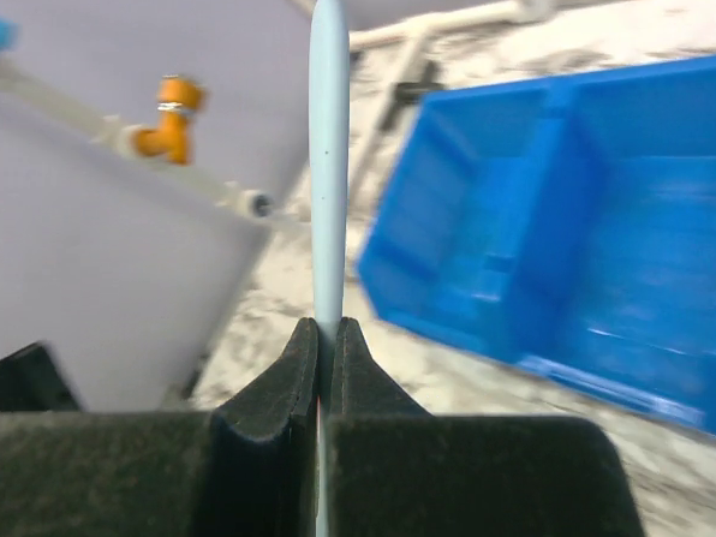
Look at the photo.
Between the point at (362, 439) and the point at (467, 227), the more distant from the lens is the point at (467, 227).
In this photo, of the point at (351, 5) and the point at (538, 151), the one closer to the camera is the point at (538, 151).
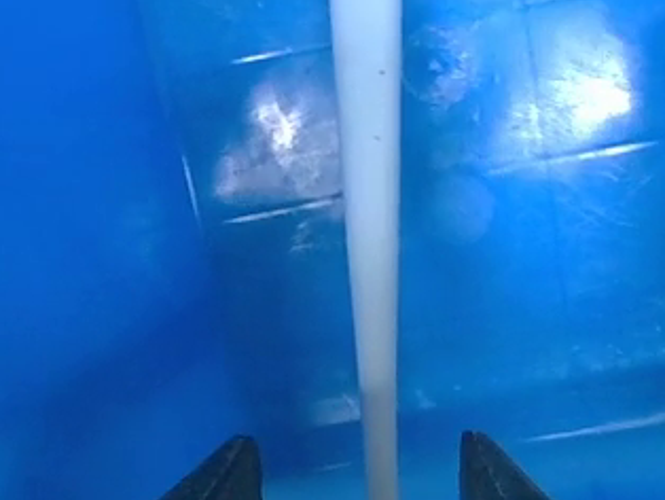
Between the point at (490, 327) and the point at (176, 414), the more distant from the lens is the point at (490, 327).
In this photo, of the point at (466, 378) and the point at (39, 244), the one closer to the camera is the point at (39, 244).
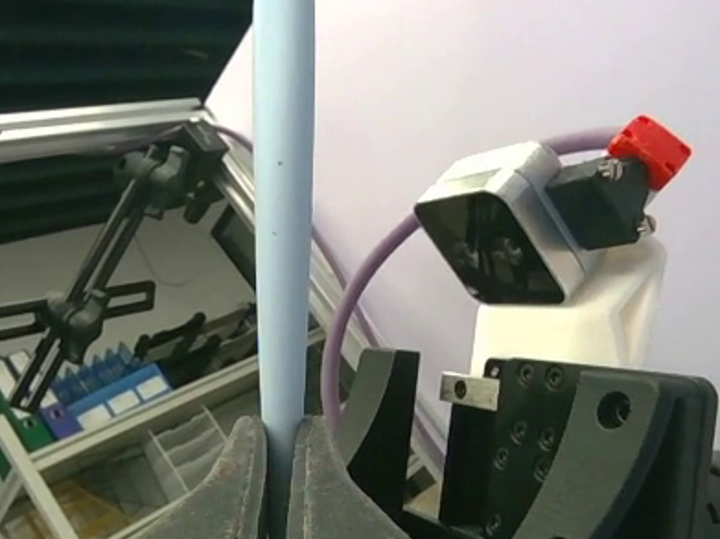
Between the point at (240, 17) and the point at (387, 436), the more distant from the lens is the point at (240, 17).
In this photo, of the point at (70, 197) and the point at (196, 13), the one closer to the camera is the point at (196, 13).
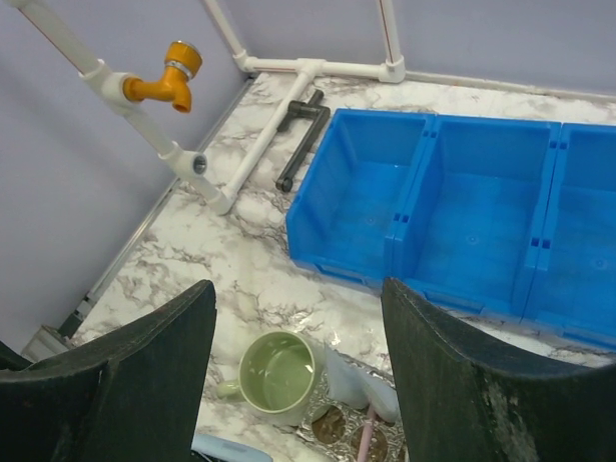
Between the point at (286, 176) and the point at (406, 141), the more distant from the lens is the point at (286, 176).
In this photo, of the point at (60, 198) and the point at (271, 15), the one closer to the camera is the point at (60, 198).
